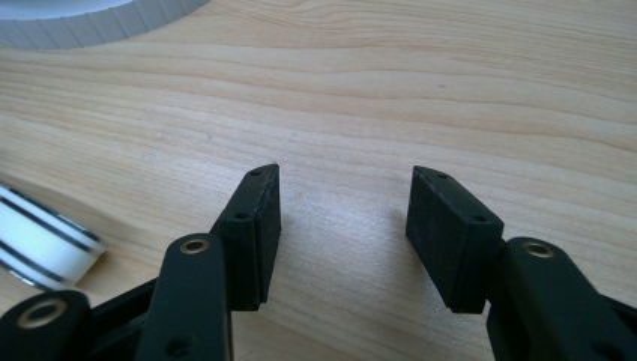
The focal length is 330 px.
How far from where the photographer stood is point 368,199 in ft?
0.377

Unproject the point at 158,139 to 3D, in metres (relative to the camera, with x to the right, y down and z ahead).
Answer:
(-0.062, -0.016, 0.127)

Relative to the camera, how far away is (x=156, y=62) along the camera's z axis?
148mm

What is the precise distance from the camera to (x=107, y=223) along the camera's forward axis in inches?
4.32

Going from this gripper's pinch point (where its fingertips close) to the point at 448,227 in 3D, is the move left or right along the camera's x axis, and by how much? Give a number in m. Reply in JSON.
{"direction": "right", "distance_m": 0.020}

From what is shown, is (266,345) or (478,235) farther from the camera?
(266,345)

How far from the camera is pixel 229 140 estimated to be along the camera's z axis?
0.416ft

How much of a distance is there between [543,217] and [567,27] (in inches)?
4.41

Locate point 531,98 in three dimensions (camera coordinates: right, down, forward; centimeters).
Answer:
(9.1, -3.5, 13.8)

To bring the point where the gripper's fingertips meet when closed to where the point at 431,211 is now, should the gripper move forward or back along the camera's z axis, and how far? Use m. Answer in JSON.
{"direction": "back", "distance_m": 0.032}

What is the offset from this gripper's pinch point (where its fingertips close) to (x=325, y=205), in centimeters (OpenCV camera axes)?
(-0.6, 0.2, 0.1)

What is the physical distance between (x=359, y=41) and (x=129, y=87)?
106mm

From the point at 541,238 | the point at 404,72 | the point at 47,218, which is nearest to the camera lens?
the point at 47,218

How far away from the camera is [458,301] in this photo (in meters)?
0.073

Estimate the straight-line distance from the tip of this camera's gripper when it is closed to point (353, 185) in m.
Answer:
0.008

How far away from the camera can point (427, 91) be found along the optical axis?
0.140 m

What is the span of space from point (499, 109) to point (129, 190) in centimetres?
14.8

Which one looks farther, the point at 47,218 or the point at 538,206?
the point at 538,206

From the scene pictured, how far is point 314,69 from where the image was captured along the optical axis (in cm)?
14.6

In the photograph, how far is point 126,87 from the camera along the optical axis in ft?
0.460

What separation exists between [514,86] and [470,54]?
25mm

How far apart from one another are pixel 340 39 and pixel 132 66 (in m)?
0.096

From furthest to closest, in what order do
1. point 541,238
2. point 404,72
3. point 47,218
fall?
1. point 404,72
2. point 541,238
3. point 47,218

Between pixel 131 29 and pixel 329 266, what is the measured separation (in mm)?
144

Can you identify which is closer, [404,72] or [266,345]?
[266,345]

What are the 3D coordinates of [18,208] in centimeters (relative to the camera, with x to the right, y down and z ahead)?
(-8.1, 0.8, 8.8)

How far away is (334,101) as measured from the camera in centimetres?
13.7
